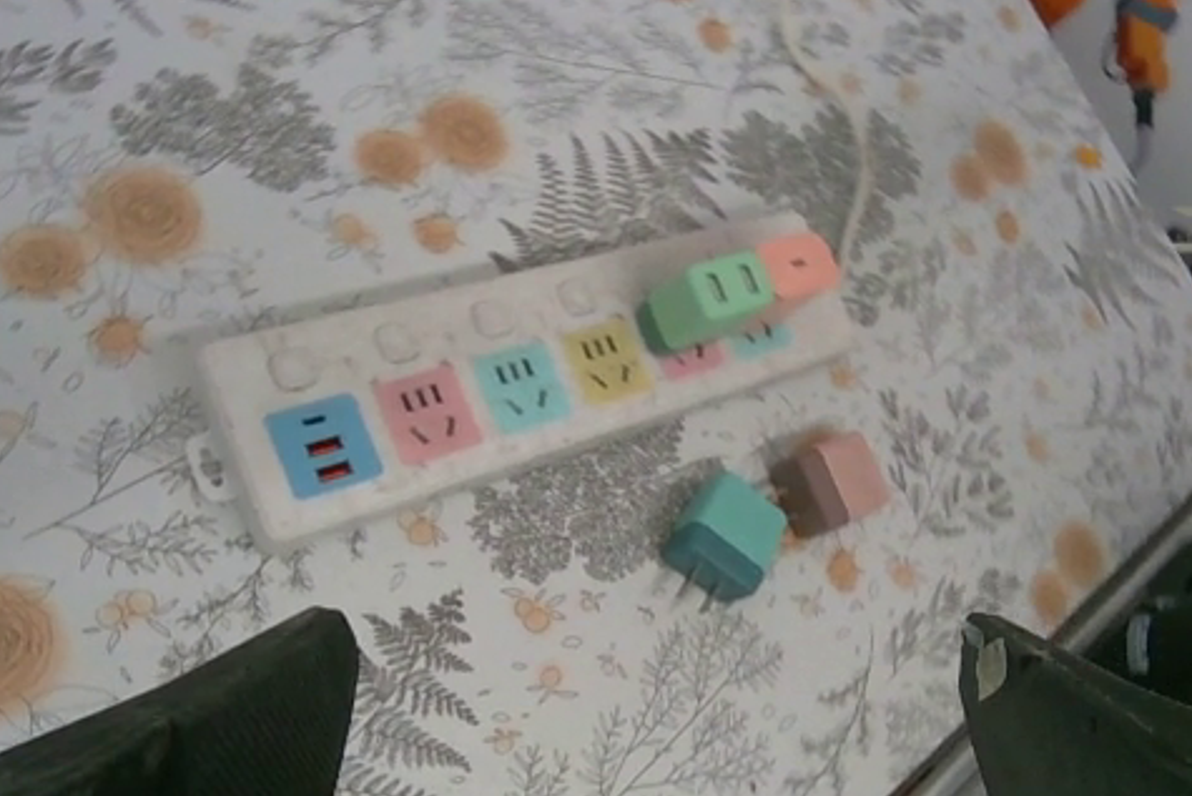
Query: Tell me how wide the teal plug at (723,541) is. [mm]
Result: I'd estimate 46 millimetres.
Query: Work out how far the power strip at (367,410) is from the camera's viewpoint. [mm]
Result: I'd say 372 millimetres.
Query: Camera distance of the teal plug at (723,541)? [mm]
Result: That's 432 millimetres.
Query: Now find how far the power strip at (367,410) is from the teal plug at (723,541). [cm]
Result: Roughly 16.1 centimetres in a straight line.
